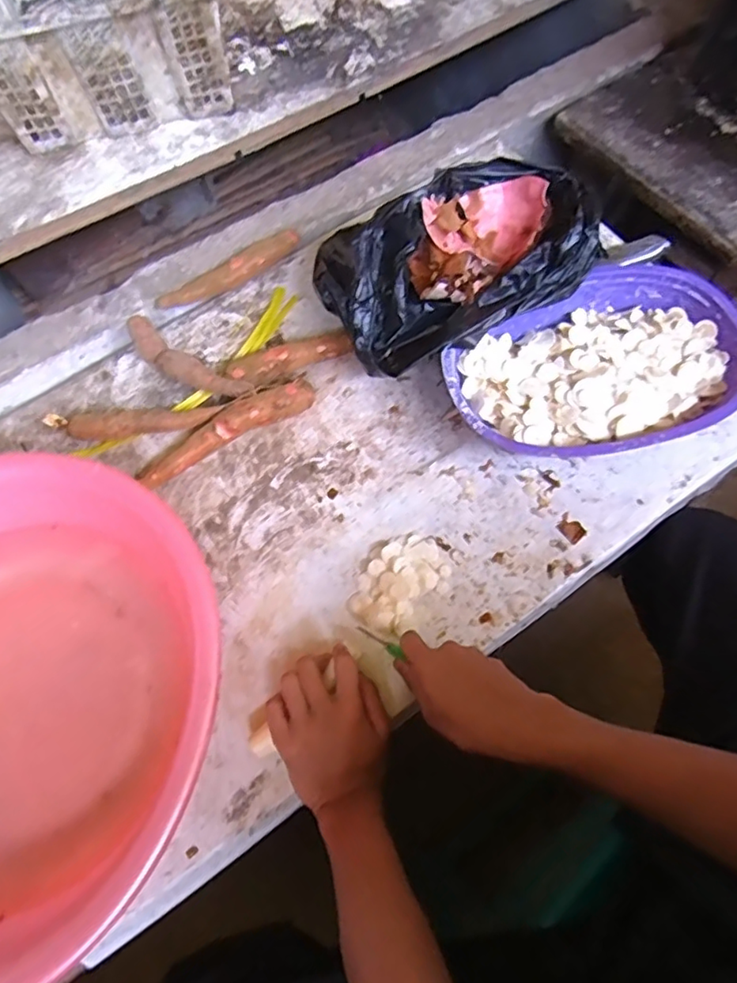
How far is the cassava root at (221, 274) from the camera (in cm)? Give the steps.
Endpoints: (159, 308), (295, 230)
Physical size ≈ 20.0 cm
Apparent size = √((295 - 159)² + (308 - 230)²) = 157 px
Focal length ≈ 590 px
Depth = focal length × physical size / apparent size = 590 × 20.0 / 157 = 75.2 cm
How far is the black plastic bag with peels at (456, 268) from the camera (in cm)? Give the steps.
Endpoints: (326, 310), (584, 187)
Physical size ≈ 32.0 cm
Apparent size = √((584 - 326)² + (310 - 187)²) = 286 px
Depth = focal length × physical size / apparent size = 590 × 32.0 / 286 = 66.0 cm
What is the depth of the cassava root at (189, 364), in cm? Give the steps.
Endpoints: (127, 320), (245, 394)
Physical size ≈ 16.5 cm
Apparent size = √((245 - 127)² + (394 - 320)²) = 139 px
Depth = focal length × physical size / apparent size = 590 × 16.5 / 139 = 70.0 cm
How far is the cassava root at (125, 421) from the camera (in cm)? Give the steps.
Endpoints: (44, 421), (229, 405)
Physical size ≈ 21.3 cm
Apparent size = √((229 - 44)² + (421 - 405)²) = 186 px
Depth = focal length × physical size / apparent size = 590 × 21.3 / 186 = 67.6 cm
